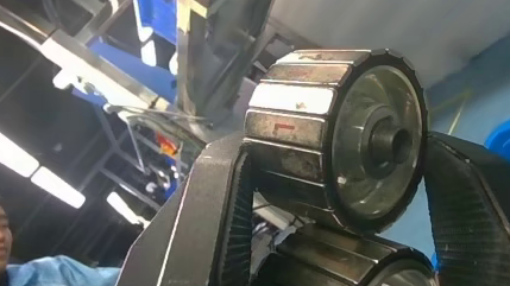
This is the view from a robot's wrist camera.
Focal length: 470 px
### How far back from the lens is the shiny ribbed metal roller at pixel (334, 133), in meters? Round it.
About 0.08 meters

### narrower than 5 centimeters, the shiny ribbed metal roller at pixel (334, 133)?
Yes

